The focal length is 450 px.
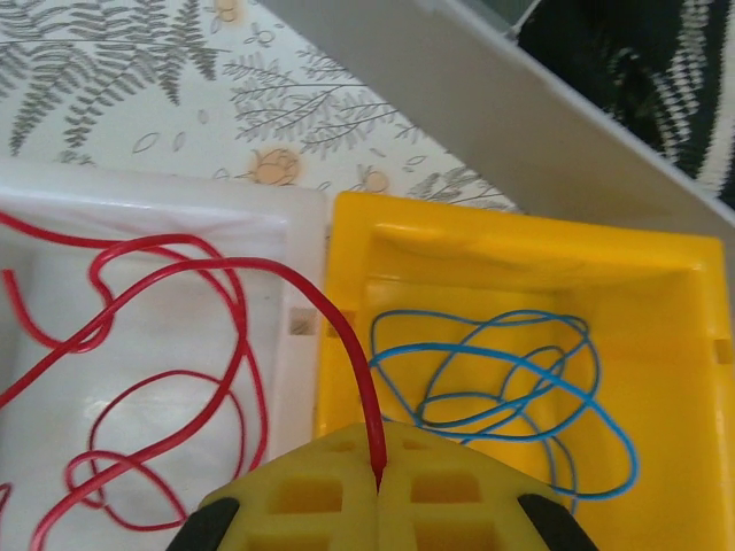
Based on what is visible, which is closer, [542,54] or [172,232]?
[172,232]

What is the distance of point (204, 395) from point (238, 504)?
12.3 cm

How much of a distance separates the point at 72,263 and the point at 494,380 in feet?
0.589

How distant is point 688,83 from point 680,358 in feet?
0.278

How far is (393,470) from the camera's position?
7.1cm

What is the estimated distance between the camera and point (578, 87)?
0.145m

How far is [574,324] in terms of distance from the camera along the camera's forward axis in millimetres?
175

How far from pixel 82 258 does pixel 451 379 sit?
15.8cm

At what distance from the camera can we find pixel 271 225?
0.116m

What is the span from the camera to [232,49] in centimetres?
20.3

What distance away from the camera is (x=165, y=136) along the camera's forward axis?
0.192 m

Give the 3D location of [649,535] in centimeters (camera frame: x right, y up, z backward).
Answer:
(8.7, -8.2, -13.9)

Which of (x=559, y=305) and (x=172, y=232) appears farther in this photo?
(x=559, y=305)

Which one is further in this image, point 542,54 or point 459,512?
point 542,54

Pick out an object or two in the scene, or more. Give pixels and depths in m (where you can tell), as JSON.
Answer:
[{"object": "blue cable", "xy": [507, 357]}, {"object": "looping red cable", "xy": [364, 389]}, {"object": "glossy white tray", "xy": [172, 191], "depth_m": 0.112}, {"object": "yellow tray", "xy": [518, 246], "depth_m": 0.123}]

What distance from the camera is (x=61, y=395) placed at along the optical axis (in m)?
0.168

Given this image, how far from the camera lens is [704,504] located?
0.125 metres

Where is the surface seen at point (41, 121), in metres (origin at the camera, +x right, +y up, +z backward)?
(-0.137, 0.064, -0.185)
